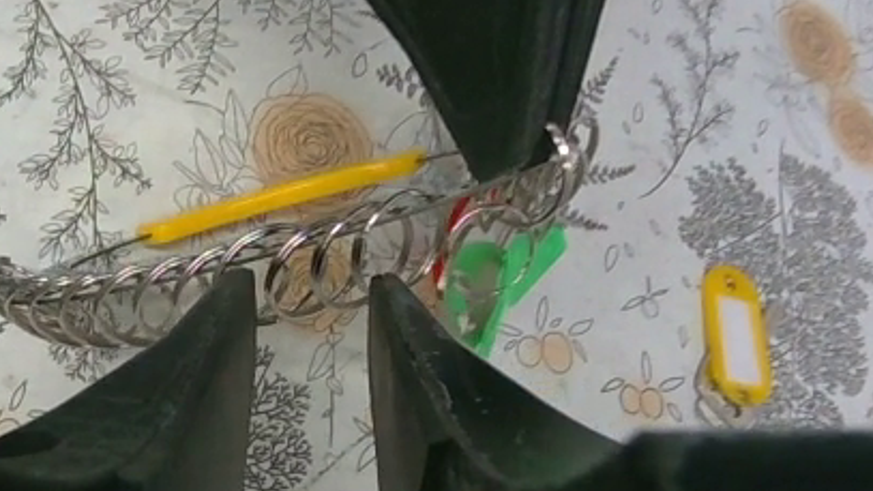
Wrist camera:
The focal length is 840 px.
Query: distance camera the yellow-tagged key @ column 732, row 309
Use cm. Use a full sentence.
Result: Looking through the camera, the yellow-tagged key @ column 732, row 309 is about 28.4 cm away.
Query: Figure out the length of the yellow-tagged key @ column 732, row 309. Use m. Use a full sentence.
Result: Based on the photo, the length of the yellow-tagged key @ column 732, row 309 is estimated at 0.048 m.
